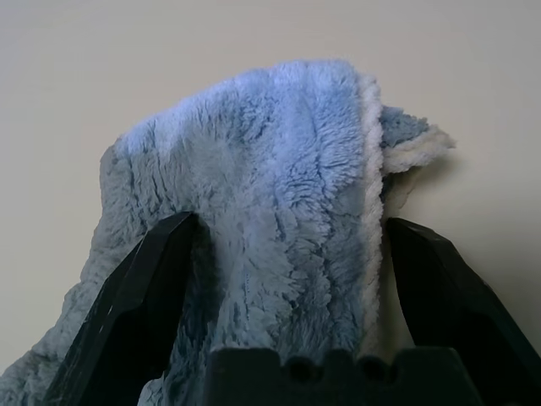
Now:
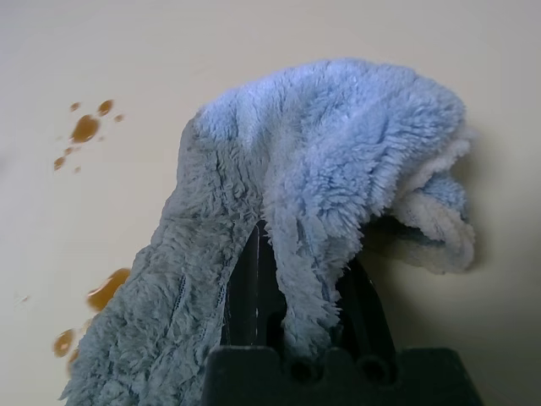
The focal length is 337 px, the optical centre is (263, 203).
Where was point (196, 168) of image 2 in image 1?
moved
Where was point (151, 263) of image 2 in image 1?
moved
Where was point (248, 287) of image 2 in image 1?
on the gripper
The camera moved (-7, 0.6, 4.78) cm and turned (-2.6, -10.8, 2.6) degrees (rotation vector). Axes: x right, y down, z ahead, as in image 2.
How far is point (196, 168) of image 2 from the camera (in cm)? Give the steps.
Same point in image 1: it moved, so can't triangulate
Estimated depth ~ 13.3 cm
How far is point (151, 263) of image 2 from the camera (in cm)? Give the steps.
Same point in image 1: it moved, so can't triangulate
Estimated depth ~ 12.3 cm
